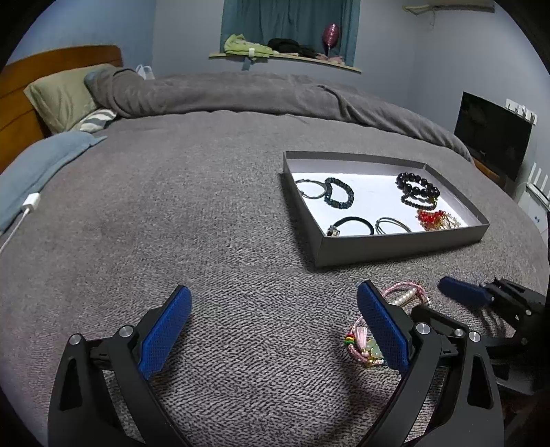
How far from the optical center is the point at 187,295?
112mm

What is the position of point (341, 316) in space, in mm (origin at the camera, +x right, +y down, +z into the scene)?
(48, 65, 140)

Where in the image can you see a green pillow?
(62, 98)

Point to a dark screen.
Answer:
[492,134]

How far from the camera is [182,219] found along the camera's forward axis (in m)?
0.217

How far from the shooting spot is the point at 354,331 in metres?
0.125

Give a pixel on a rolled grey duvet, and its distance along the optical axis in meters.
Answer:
(258, 89), 0.652 meters

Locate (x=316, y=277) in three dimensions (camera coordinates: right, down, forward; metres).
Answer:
(0.034, 0.041, 0.170)

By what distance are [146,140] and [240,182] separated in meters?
0.346

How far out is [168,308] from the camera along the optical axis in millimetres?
87

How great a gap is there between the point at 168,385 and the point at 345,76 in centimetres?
259.0

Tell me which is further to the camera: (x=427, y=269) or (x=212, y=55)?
(x=212, y=55)

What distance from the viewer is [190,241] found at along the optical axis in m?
0.193

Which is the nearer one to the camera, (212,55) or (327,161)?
(327,161)

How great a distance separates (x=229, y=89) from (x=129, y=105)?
448 mm

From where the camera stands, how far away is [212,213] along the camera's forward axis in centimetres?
22.7

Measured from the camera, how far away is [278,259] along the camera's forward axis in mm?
184

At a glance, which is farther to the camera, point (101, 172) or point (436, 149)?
point (436, 149)

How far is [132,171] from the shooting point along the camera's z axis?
302 mm

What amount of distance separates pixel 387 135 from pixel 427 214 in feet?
1.680
